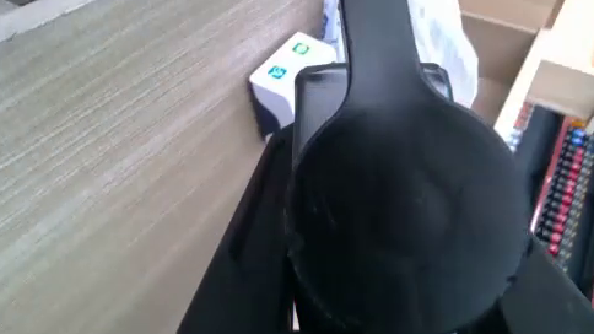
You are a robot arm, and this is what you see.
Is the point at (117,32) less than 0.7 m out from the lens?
yes
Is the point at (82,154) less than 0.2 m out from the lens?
no
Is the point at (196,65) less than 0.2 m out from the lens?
no
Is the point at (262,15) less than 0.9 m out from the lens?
yes
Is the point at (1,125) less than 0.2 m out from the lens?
no
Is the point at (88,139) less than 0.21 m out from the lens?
no
